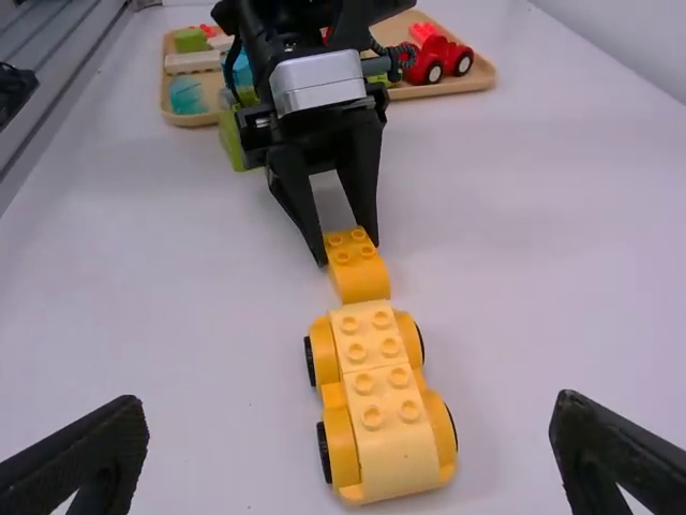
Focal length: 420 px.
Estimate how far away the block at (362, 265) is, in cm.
26.2
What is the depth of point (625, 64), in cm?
56.3
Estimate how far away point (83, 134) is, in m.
0.41
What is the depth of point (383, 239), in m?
0.31
